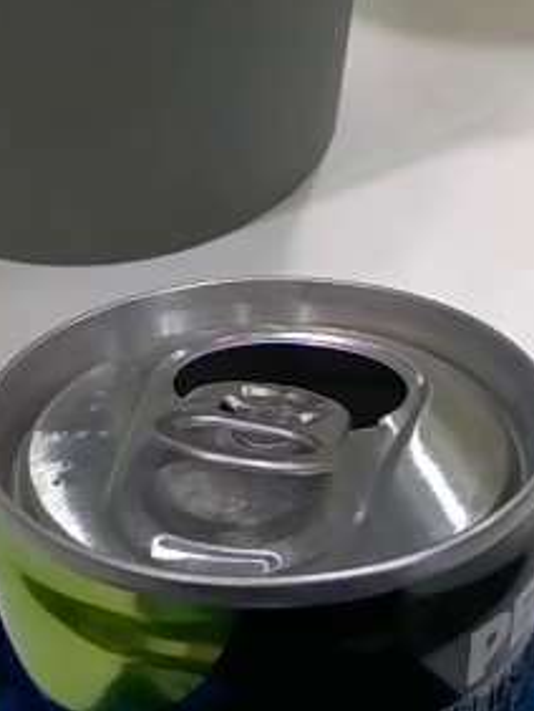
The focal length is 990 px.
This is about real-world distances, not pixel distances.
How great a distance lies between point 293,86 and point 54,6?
7.7 centimetres

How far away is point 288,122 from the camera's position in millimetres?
282

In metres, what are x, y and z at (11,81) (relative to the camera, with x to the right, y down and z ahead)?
(-0.063, -0.067, 0.240)

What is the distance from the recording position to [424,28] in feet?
1.207

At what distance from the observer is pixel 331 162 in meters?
0.317

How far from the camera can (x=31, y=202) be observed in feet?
0.896

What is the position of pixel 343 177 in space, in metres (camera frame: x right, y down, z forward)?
(0.025, -0.057, 0.312)

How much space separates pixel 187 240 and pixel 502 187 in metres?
0.100

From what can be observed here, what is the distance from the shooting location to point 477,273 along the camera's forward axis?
28.2cm

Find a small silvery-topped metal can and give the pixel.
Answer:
(273, 573)

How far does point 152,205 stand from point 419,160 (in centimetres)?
9.3

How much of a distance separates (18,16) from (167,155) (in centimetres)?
5.6

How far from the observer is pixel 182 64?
0.800ft

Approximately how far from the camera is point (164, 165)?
0.877 ft

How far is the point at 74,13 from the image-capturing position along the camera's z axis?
0.738ft
